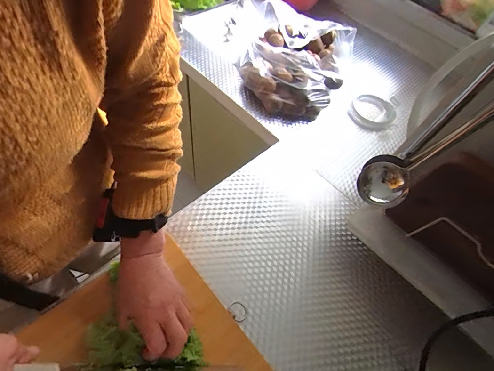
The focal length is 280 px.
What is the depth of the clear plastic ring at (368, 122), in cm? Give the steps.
Opposite edges: (347, 112), (396, 112)
Actual span ~ 11.2 cm
Span in pixels = 396 - 347 = 49 px
Distance from the camera = focal length * actual span / span in pixels = 280 * 11.2 / 49 = 64.0 cm
